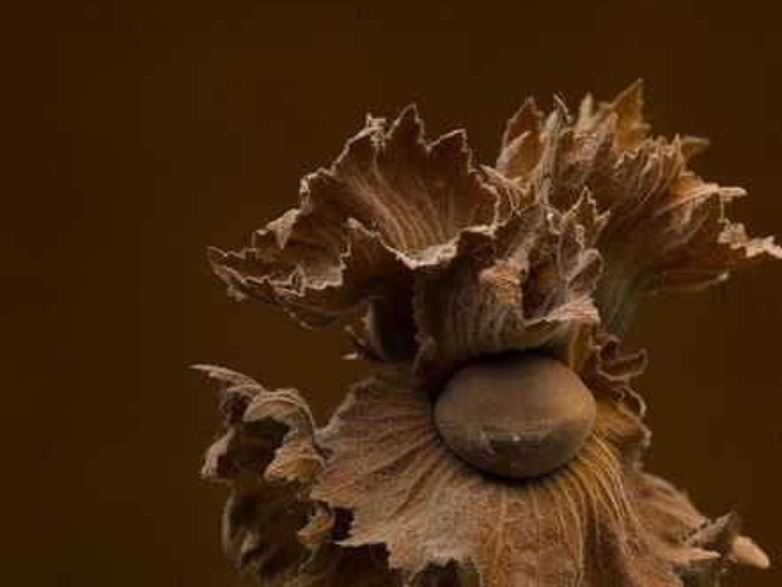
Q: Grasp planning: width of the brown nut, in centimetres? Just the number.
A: 1.5
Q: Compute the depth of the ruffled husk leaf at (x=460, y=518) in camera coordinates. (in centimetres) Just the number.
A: 24.0
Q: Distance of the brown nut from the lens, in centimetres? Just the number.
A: 24.1
